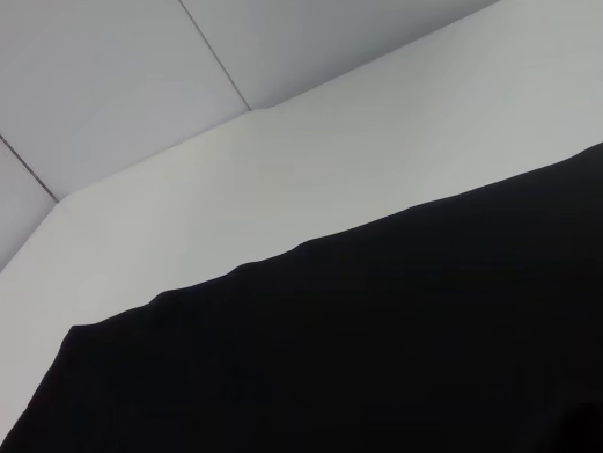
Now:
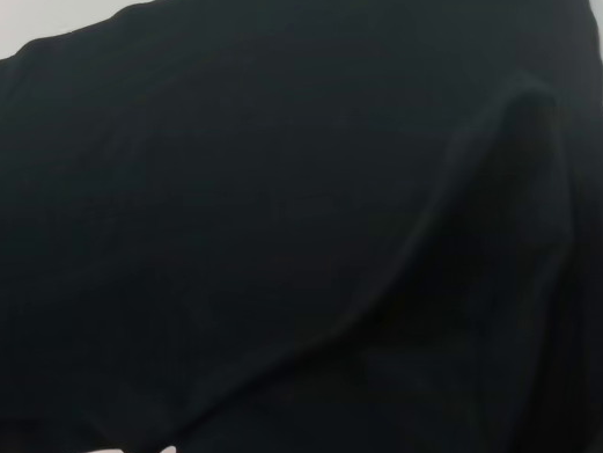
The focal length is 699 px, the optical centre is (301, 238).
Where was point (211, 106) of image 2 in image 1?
[313, 364]
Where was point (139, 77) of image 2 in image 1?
[251, 332]
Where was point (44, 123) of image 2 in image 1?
[170, 374]
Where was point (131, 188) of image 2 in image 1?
[245, 443]
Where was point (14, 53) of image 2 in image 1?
[145, 305]
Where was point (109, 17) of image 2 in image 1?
[225, 275]
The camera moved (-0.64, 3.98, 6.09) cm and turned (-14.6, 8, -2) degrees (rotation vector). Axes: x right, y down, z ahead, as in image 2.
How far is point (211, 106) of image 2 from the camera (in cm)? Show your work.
In image 1: (313, 364)
Lens distortion: small
Without the rotation = (313, 364) rotated by (14.6, -8, 2) degrees = (214, 183)
Disparity in y = 183 - 106 = 77 px
Pixels from centre = 183 - 238 = -55 px
Depth = (focal length * move down - pixels from centre * move ahead) / disparity = (699 * 3.98 - (-55) * 6.09) / 77 = (2782.02 - (-334.95)) / 77 = 3116.97 / 77 = 40.5 cm
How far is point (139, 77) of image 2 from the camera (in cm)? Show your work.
In image 1: (251, 332)
Lens distortion: small
Without the rotation = (251, 332) rotated by (14.6, -8, 2) degrees = (151, 149)
Disparity in y = 149 - 77 = 72 px
Pixels from centre = 149 - 238 = -89 px
Depth = (focal length * move down - pixels from centre * move ahead) / disparity = (699 * 3.98 - (-89) * 6.09) / 72 = (2782.02 - (-542.01)) / 72 = 3324.03 / 72 = 46.2 cm
